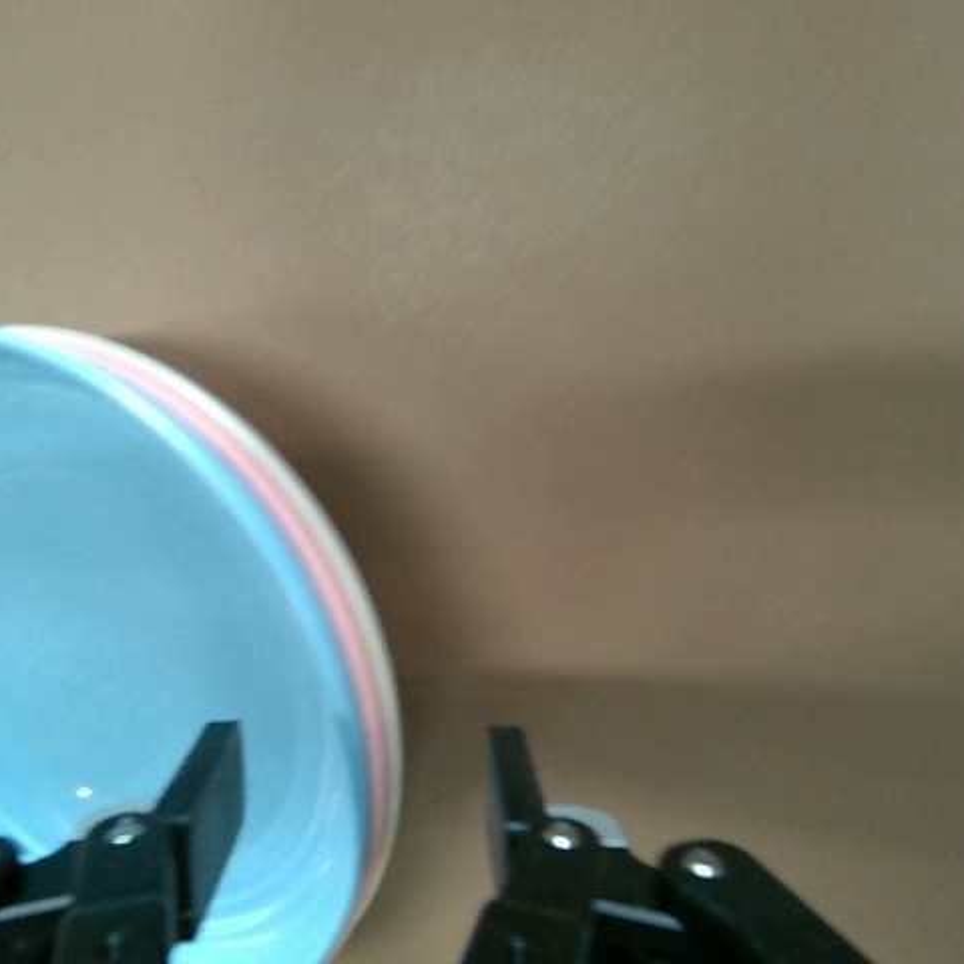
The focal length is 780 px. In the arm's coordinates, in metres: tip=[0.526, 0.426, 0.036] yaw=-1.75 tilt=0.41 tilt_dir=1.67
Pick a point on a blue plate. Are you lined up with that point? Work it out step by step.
Blue plate: at (27, 583)
Going straight down, the gripper lands at: (369, 766)
Gap right in the picture ~ -0.113 m
Gap up in the picture ~ 0.020 m
Picture right, in the arm's axes = (cos(yaw), sin(yaw)) = (cos(-1.75), sin(-1.75)) = (-0.178, -0.984)
Picture up, in the arm's axes = (-sin(yaw), cos(yaw)) = (0.984, -0.178)
Move = gap right * picture right + gap up * picture up = -0.113 * (-0.178, -0.984) + 0.020 * (0.984, -0.178) = (0.040, 0.108) m
New position = tip + move = (0.526, 0.426) + (0.040, 0.108) = (0.566, 0.534) m
Length of the move = sqrt(0.040**2 + 0.108**2) = 0.115 m
Lined up (within 0.02 m)? 0.115 >= 0.02, so no
